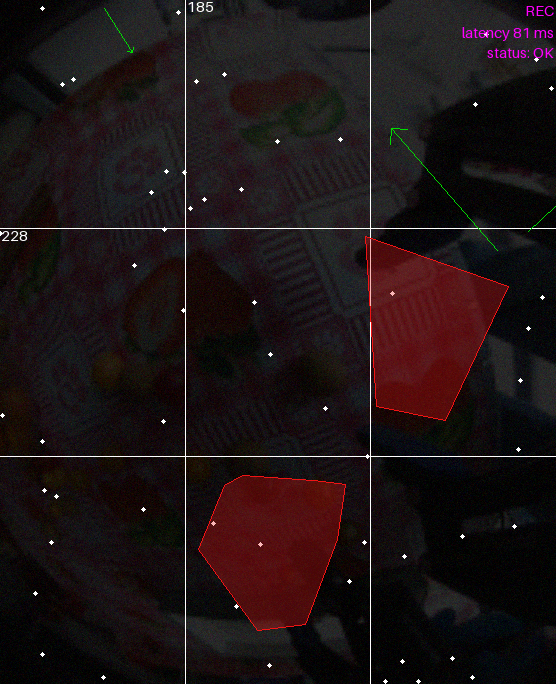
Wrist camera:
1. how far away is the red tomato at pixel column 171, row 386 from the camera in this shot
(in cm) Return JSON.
{"answer_cm": 14.0}
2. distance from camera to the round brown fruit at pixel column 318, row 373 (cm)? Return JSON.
{"answer_cm": 13.6}
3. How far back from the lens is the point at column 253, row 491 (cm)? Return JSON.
{"answer_cm": 14.9}
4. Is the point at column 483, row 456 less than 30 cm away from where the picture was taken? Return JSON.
{"answer": true}
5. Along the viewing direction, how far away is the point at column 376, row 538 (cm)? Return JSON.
{"answer_cm": 17.6}
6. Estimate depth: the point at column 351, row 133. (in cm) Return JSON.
{"answer_cm": 13.4}
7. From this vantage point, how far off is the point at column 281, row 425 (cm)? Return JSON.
{"answer_cm": 16.0}
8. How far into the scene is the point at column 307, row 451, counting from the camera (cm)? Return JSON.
{"answer_cm": 16.3}
